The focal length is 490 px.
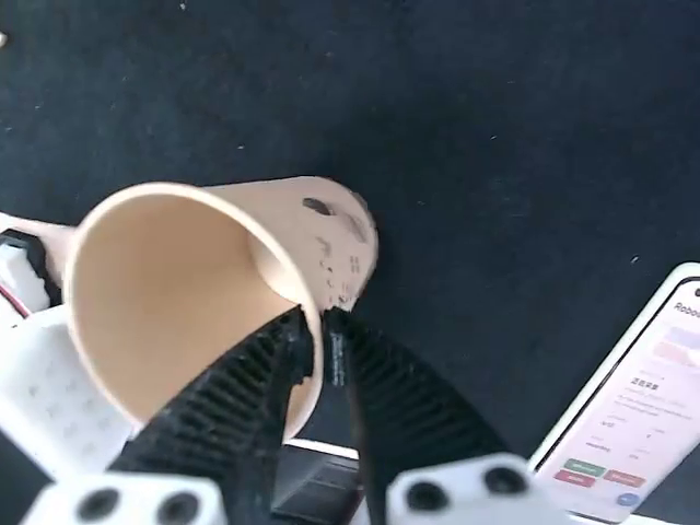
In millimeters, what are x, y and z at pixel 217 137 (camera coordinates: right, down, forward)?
(-60, -52, 205)

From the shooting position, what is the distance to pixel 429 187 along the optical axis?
0.215 m

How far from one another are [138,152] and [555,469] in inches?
11.04

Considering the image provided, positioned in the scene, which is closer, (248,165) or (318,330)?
(318,330)

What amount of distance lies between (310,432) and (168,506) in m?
0.211

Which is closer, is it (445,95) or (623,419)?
(445,95)

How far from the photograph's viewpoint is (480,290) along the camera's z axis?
0.775 ft

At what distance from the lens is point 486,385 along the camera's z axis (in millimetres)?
259

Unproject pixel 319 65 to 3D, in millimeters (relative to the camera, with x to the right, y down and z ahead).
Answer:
(-16, -77, 193)

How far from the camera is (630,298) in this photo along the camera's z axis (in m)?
0.239

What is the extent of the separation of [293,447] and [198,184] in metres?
0.160

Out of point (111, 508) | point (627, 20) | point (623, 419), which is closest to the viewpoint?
point (111, 508)

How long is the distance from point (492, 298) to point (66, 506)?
19.8cm

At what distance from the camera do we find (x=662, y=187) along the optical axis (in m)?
0.215

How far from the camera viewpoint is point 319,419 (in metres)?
0.272

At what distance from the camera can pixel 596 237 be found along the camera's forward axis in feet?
0.740

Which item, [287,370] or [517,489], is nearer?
[517,489]

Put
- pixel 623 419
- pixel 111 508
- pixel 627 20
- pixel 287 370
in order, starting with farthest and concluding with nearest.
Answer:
pixel 623 419
pixel 627 20
pixel 287 370
pixel 111 508

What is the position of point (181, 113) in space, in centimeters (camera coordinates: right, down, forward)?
(-7.3, -6.1, 20.1)

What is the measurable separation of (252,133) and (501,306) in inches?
5.53

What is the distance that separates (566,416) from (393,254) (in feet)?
0.462

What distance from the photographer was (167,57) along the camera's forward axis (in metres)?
0.191

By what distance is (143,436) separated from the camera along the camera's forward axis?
0.294 ft
